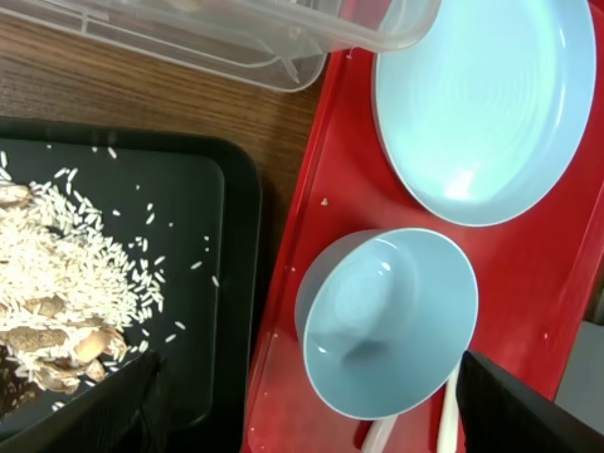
- the black tray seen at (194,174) forward separation from fingertips along the tool axis: 13.8 centimetres
- forward distance from the jaw tips along the tool axis to the pale blue bowl seen at (386,297): 16.1 centimetres
- in-plane offset from the gripper axis to the black tray: left: 6.5 centimetres, up: 0.2 centimetres
- TCP lateral offset to the pale blue bowl seen at (386,297): right: 4.9 centimetres
